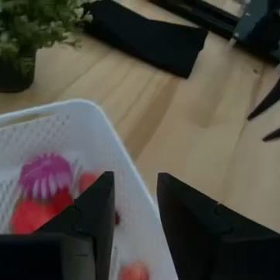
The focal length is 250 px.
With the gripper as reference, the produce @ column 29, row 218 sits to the left.
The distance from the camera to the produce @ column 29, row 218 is 0.218 meters.
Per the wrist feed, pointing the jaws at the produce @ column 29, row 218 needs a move down.
